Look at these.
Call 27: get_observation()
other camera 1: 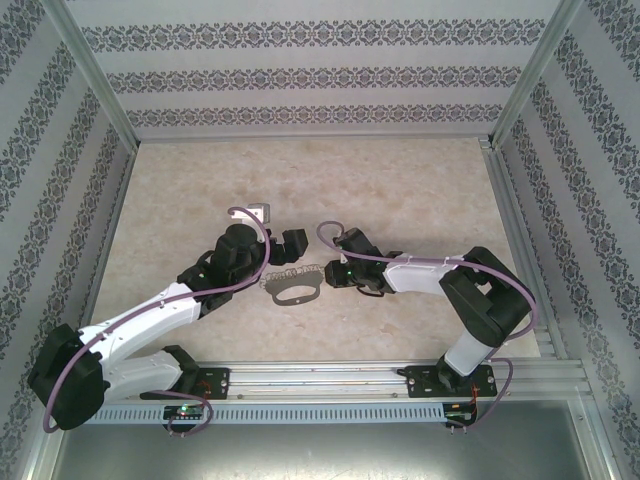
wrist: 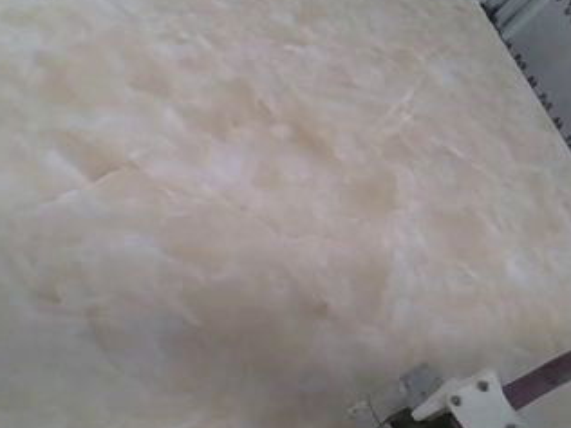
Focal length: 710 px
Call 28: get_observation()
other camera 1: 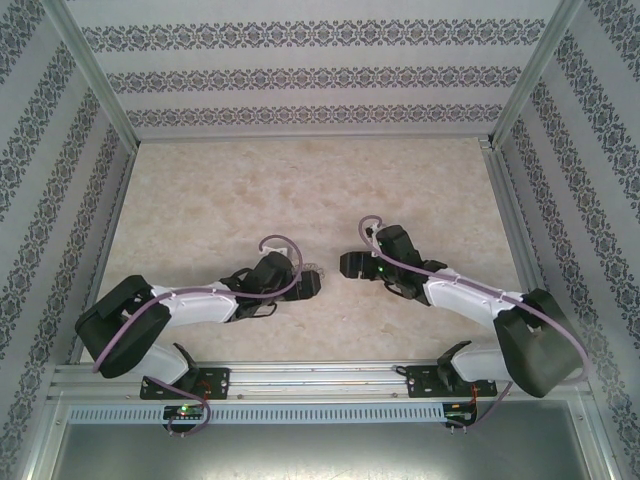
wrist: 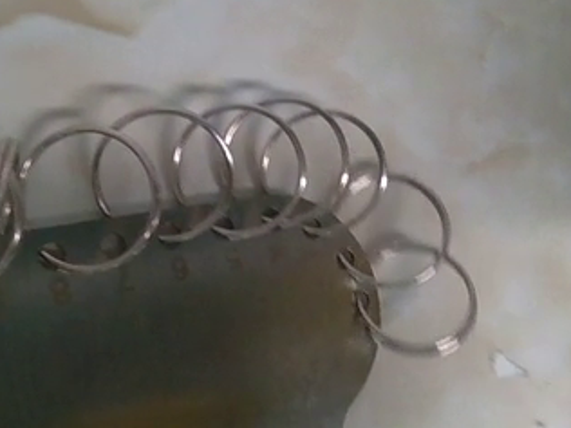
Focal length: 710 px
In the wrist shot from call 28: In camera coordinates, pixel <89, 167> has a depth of 114 mm.
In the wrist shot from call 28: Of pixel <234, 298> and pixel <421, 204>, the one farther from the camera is pixel <421, 204>.
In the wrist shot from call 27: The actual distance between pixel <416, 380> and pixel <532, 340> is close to 284 mm.
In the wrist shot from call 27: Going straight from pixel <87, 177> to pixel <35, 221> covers 42 mm.
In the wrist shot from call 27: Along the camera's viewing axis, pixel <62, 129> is 365 mm out.
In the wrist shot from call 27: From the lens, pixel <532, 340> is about 487 mm away.
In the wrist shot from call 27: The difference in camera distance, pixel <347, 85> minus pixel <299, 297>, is 154 mm.
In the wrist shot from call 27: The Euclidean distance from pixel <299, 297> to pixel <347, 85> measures 212 mm.
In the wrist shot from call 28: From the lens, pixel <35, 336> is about 105 mm away.
